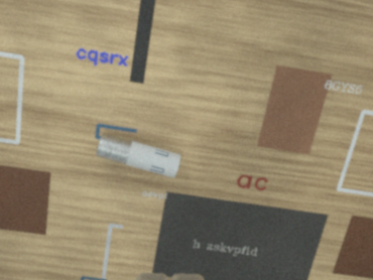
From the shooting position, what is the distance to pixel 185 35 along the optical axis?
32.7 cm

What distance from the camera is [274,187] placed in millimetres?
377

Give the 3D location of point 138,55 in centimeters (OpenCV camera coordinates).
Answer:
(-4.0, -7.0, 33.1)

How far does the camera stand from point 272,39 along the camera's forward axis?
332 mm

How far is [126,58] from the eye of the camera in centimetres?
33.1

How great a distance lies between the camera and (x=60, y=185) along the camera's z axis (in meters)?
0.365

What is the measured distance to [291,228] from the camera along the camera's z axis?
392mm

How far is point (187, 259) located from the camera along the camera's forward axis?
0.397 meters

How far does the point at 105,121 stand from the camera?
1.140 feet

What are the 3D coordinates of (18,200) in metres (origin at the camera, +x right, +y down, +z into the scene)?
(-0.155, 0.056, 0.368)

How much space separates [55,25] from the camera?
31.9 centimetres
